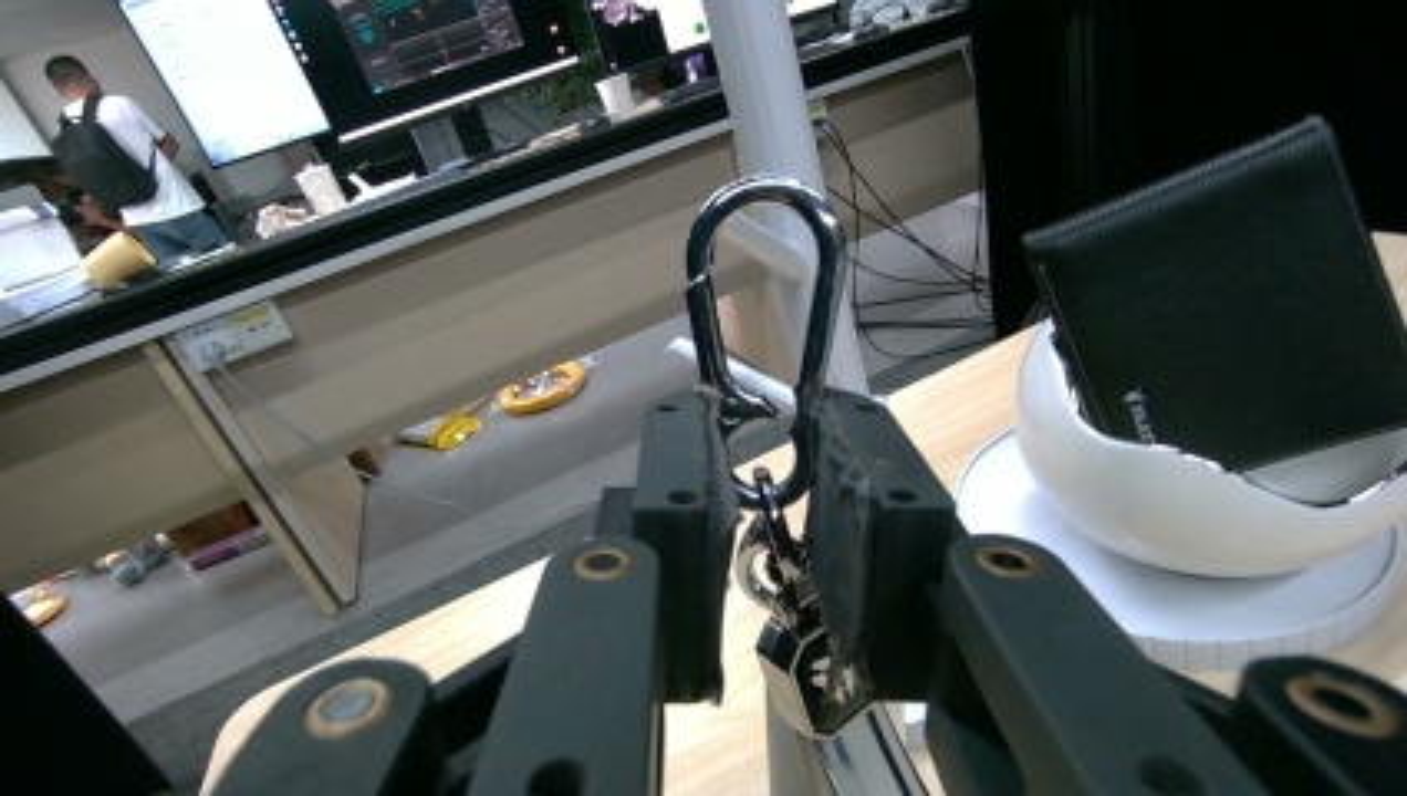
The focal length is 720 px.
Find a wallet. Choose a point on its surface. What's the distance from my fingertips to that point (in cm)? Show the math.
Where the fingertips would meet: pixel (764, 446), depth ≈ 11.4 cm
Wallet: pixel (1212, 290), depth ≈ 25.5 cm
Ahead = object depth - fingertip depth = 25.5 - 11.4 = 14.1 cm
Right of the fingertips ≈ 17.3 cm
Down from the fingertips ≈ -4.6 cm
Total distance = √(ahead² + right² + down²) = √(14.1² + 17.3² + (-4.6)²) = 22.8 cm
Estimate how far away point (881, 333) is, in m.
2.048
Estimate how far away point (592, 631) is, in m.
0.062
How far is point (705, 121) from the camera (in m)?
1.058
